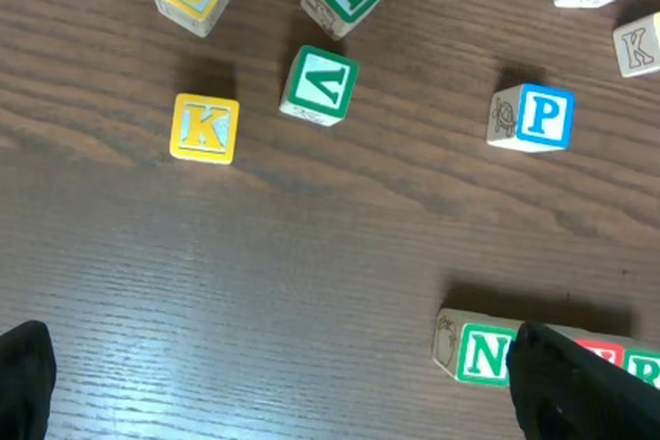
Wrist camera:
1. Would the yellow-topped cube at (206, 115) have to move leftward in the image to sit directly above or below the wooden cube at (659, 42)? Answer in JSON.
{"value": "no"}
2. If a scanner swept across the photo starting from its right edge, which would it reach first, the wooden cube at (659, 42) or the yellow-topped cube at (206, 115)? Answer in JSON.
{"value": "the wooden cube"}
3. Once the picture is rotated 180 degrees, which would have the smaller top-origin y pixel value, the wooden cube at (659, 42) or the yellow-topped cube at (206, 115)? Answer in JSON.
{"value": "the yellow-topped cube"}
